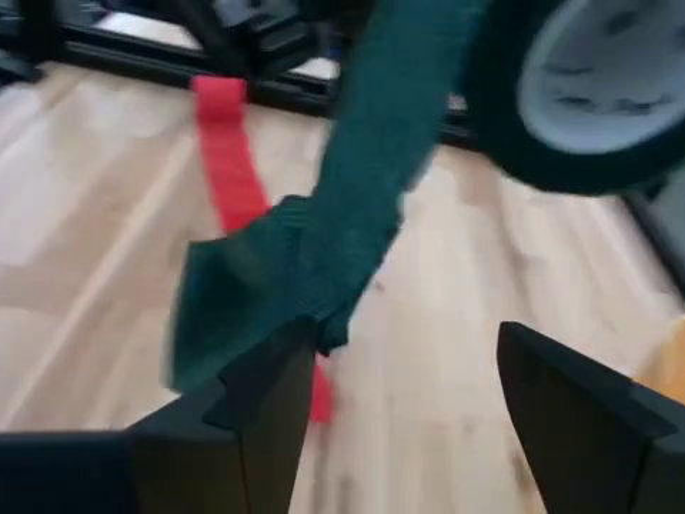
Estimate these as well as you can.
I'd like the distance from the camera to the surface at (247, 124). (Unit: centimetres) Close to 52.4 cm.
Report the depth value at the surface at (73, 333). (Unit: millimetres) The depth is 306 mm.
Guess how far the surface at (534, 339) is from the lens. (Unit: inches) It's 3.7 in away.
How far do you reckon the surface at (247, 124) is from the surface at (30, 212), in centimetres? Around 23.4 cm, point to point.
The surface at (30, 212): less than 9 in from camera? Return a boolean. false
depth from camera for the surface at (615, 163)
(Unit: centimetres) Depth: 7.7 cm.
